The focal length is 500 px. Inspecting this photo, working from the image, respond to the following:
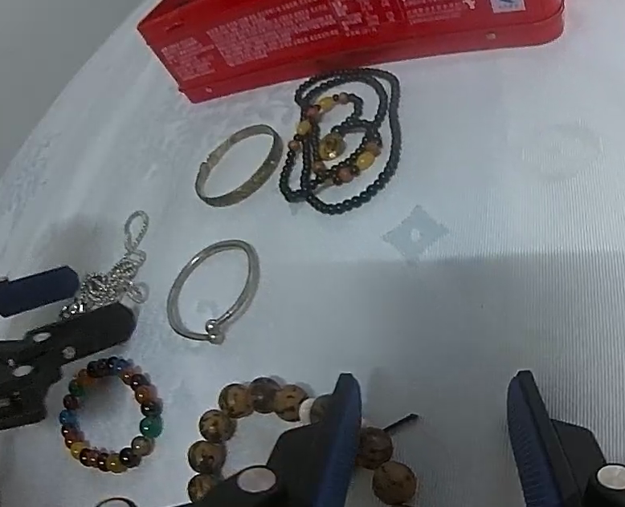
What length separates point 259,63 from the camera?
27.0cm

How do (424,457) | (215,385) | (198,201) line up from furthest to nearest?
(198,201)
(215,385)
(424,457)

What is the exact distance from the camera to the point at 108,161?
0.343 m

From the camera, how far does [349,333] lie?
0.157m

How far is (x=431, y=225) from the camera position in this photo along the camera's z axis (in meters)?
0.165

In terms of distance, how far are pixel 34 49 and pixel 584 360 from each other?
1.367m

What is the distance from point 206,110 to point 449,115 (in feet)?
0.559

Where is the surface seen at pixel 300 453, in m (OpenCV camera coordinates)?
(-0.004, 0.037, 0.088)

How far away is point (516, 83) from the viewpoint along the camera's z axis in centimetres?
18.6

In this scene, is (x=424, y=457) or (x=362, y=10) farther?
(x=362, y=10)

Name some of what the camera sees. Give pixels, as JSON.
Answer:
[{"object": "brown wooden bead bracelet", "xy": [395, 483]}]

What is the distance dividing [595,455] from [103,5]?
151.7 centimetres

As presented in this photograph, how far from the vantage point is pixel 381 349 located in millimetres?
147

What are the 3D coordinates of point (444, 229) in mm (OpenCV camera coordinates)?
(44, -8, 161)

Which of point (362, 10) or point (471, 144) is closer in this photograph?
point (471, 144)

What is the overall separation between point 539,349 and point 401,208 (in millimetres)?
75

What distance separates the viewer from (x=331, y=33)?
0.234 metres

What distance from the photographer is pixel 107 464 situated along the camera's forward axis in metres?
0.172
